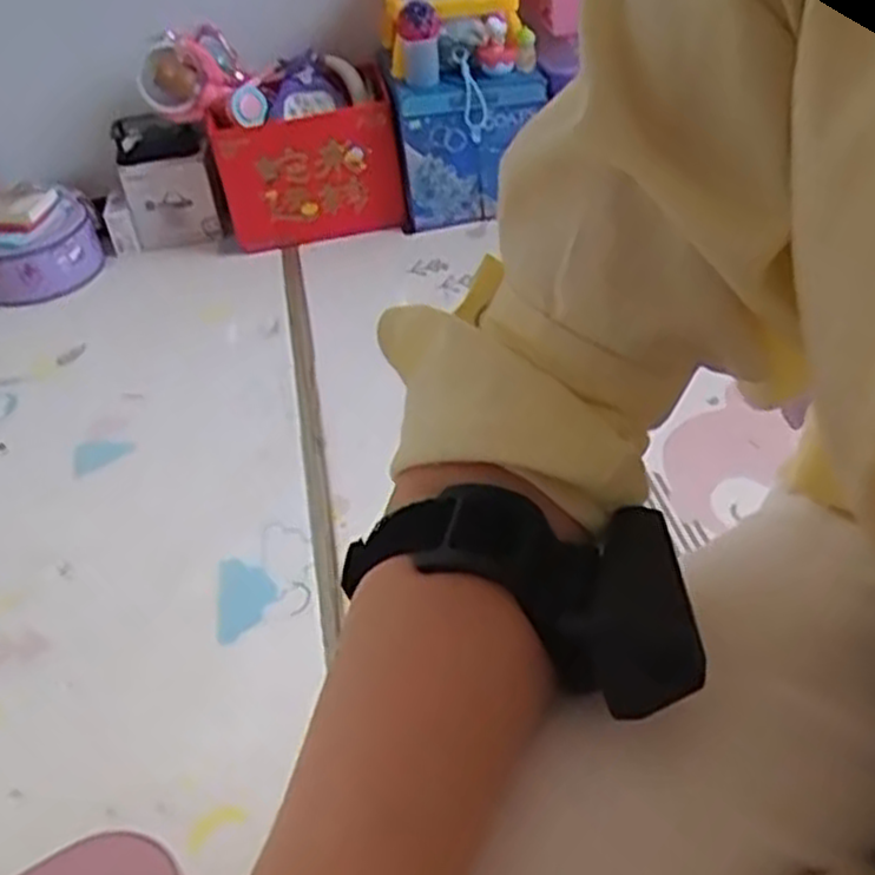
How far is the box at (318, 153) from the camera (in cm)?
134.0
